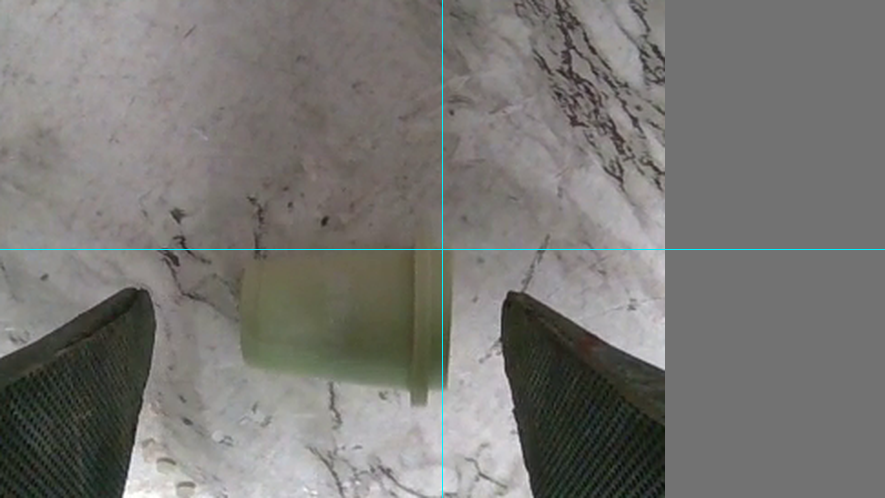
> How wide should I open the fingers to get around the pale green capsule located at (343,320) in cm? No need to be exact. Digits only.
3
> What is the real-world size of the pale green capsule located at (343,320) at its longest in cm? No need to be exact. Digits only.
4
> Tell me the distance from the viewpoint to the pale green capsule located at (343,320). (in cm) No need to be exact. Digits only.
14
